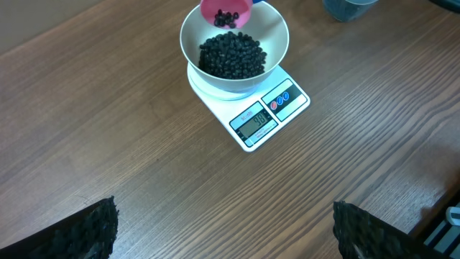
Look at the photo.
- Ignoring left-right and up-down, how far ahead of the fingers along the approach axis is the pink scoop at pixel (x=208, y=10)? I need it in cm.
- Roughly 30.3 cm.
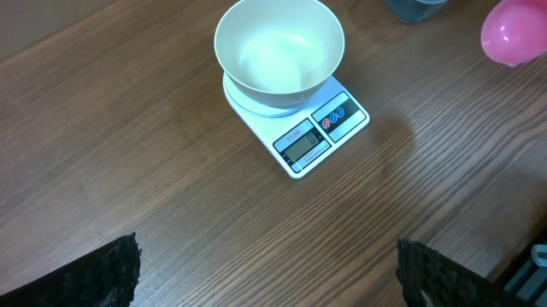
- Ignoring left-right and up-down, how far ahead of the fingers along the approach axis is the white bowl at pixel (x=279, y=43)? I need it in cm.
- Roughly 38.4 cm.
